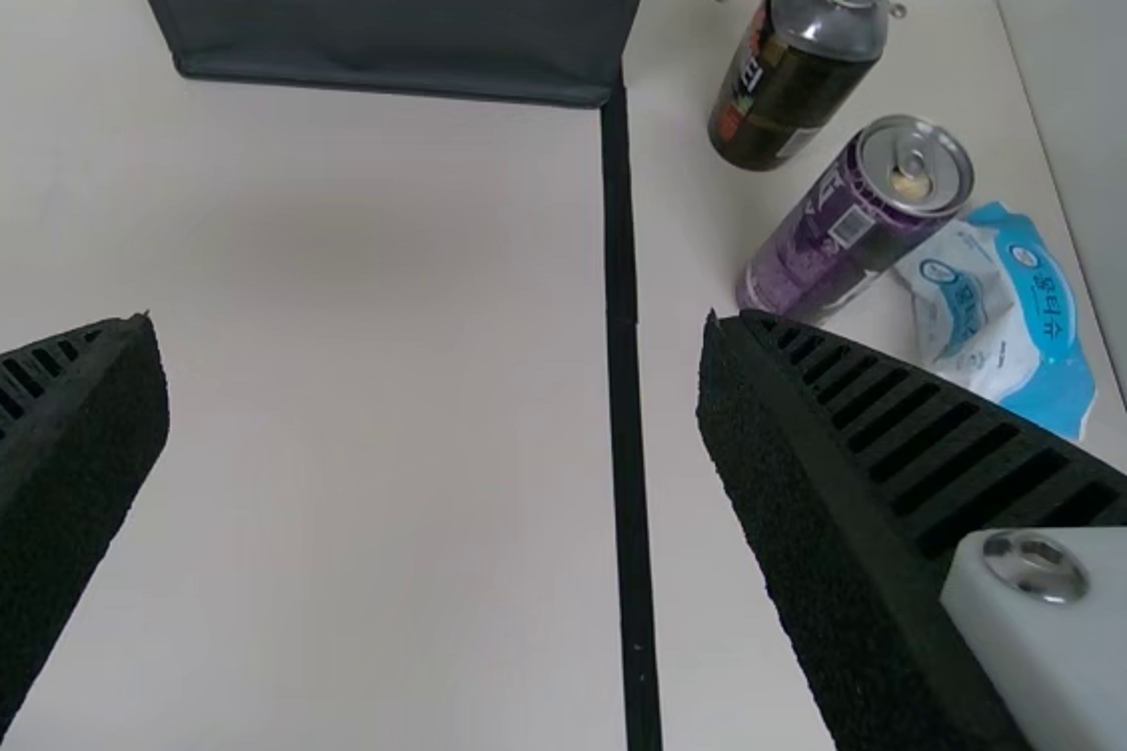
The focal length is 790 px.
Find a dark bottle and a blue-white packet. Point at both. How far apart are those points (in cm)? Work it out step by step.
Dark bottle: at (804, 56), depth ≈ 43.0 cm
Blue-white packet: at (998, 306), depth ≈ 42.8 cm
Gap in the image plane ≈ 17.4 cm
Depth gap = 43.0 - 42.8 = 0.2 cm
Total distance = √(gap in the image plane² + depth gap²) = √(17.4² + 0.2²) = 17.4 cm
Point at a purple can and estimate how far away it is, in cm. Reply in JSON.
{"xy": [858, 214], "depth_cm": 35.9}
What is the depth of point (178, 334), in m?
0.45
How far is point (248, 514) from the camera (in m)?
0.41
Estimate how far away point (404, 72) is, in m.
0.52
